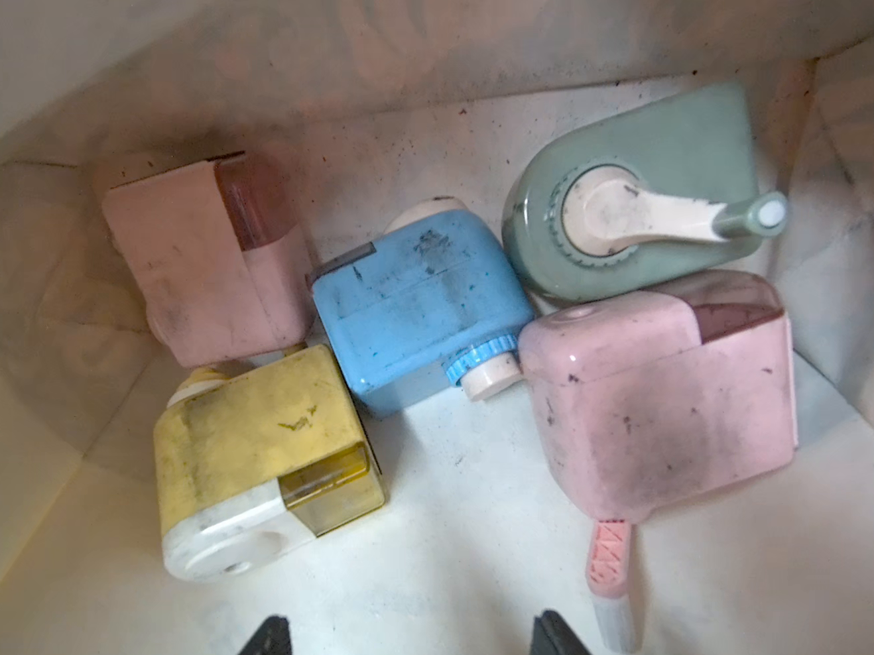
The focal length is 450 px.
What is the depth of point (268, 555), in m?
0.181
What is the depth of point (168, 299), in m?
0.196
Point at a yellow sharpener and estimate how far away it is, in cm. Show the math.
Location: (270, 475)
Opposite edges: (158, 495), (357, 416)
Span in the image = sqrt((357 - 158)^2 + (495 - 416)^2) = 214 px
Actual span ≈ 8.0 cm
Depth = focal length * actual span / span in the image = 450 * 8.0 / 214 = 16.8 cm
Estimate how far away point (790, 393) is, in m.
0.153
